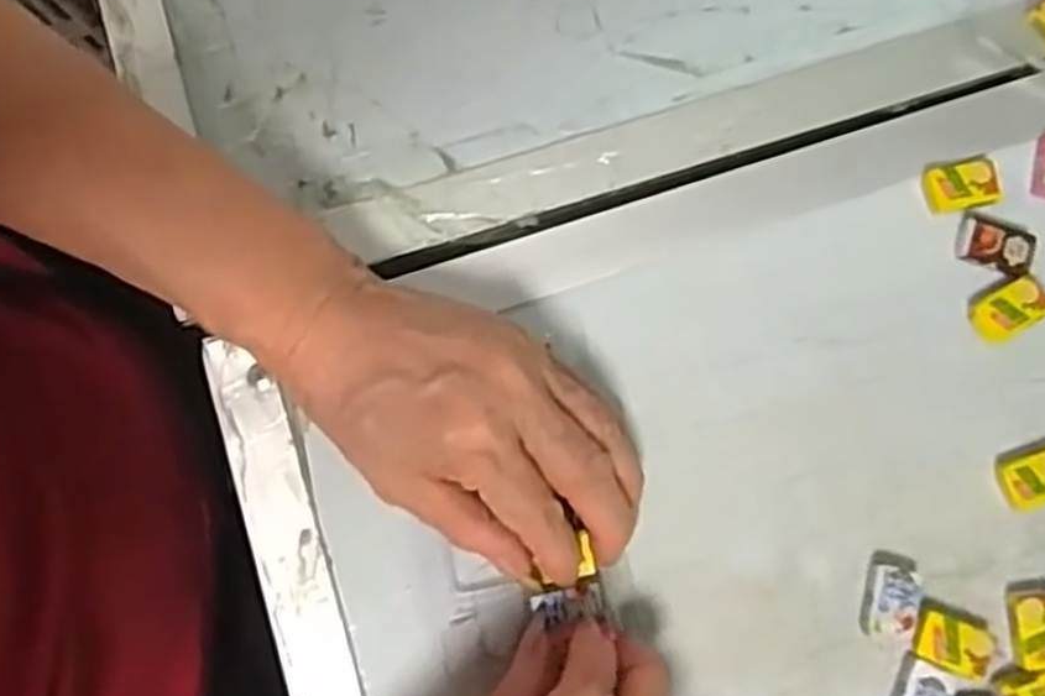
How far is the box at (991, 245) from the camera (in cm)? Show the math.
Edges: (957, 232), (1034, 259)
True span ≈ 3.1 cm
Apparent span = √((1034 − 957)² + (259 − 232)²) = 82 px
Focal length ≈ 980 px
Distance = focal length × true span ÷ apparent span = 980 × 3.1 ÷ 82 = 37.0 cm
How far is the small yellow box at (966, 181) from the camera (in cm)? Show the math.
Edges: (922, 193), (999, 177)
True span ≈ 3.0 cm
Apparent span = √((999 − 922)² + (193 − 177)²) = 79 px
Distance = focal length × true span ÷ apparent span = 980 × 3.0 ÷ 79 = 37.2 cm
